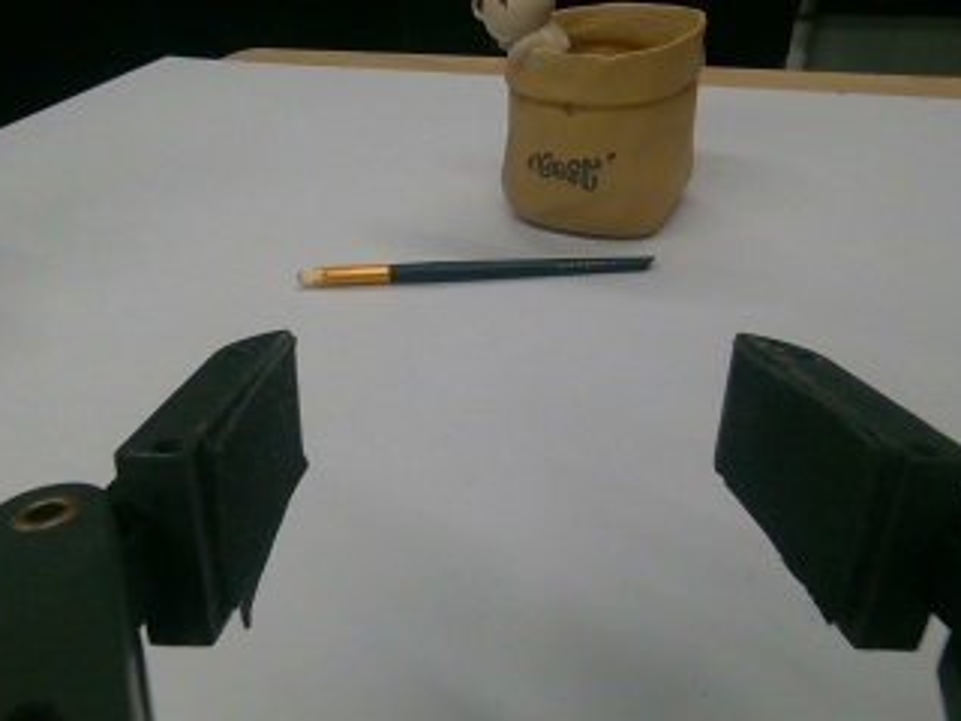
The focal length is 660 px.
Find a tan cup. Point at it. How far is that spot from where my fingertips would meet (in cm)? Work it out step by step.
Where the fingertips would meet: at (510, 398), depth ≈ 11.2 cm
Tan cup: at (599, 151), depth ≈ 25.3 cm
Forward = object depth − fingertip depth = 25.3 − 11.2 = 14.1 cm
Right of the fingertips ≈ 4.6 cm
Down from the fingertips ≈ -8.8 cm
Straight-line distance = √(forward² + right² + down²) = √(14.1² + 4.6² + (-8.8)²) = 17.2 cm
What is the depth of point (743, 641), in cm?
14.9
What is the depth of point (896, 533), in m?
0.069
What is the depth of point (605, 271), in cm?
26.4
